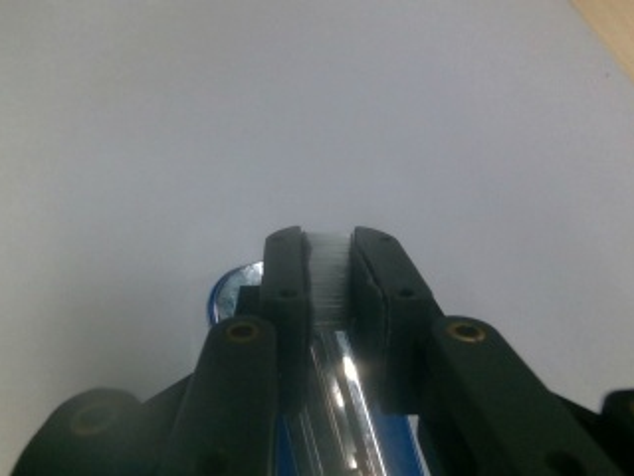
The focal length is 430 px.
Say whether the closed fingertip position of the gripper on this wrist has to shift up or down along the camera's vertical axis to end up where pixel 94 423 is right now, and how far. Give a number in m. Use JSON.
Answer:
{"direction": "down", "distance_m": 0.018}

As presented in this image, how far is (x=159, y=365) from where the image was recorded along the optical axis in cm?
14.7

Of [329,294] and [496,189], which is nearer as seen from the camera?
[329,294]

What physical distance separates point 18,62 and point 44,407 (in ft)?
0.521

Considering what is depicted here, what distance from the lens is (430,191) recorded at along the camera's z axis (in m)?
0.190

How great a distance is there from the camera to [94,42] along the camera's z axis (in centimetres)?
20.3

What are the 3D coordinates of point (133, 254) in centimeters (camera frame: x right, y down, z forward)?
(-7.1, 0.7, 16.2)

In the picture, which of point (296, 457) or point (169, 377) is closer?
point (296, 457)

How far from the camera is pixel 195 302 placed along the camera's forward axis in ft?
0.516

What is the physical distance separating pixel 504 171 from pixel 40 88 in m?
0.215

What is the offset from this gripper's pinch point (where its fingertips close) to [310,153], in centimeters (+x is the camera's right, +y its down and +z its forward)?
(-0.5, -4.4, 7.8)

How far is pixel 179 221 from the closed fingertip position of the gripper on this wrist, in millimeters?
82

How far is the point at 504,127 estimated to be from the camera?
20.9 cm

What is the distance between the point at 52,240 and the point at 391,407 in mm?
146

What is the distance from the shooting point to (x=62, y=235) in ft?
0.530

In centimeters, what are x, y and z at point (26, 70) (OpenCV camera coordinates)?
(-13.6, -7.9, 19.2)

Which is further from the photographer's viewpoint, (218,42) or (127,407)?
(218,42)

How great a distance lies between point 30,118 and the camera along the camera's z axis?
0.182 m

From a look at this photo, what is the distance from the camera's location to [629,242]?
19.1 cm

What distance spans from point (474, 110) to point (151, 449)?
8.08 inches

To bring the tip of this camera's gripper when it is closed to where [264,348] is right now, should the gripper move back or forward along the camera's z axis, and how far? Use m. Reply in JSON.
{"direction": "back", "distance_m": 0.047}

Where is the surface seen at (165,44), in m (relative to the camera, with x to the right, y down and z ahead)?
(-0.075, -0.096, 0.208)

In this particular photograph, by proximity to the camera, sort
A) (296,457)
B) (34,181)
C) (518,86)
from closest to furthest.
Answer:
(296,457) < (34,181) < (518,86)

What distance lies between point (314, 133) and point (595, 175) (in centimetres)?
13.0

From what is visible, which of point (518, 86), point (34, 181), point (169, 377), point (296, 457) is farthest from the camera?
point (518, 86)

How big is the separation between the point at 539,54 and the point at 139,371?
244 millimetres

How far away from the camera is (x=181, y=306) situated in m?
0.156
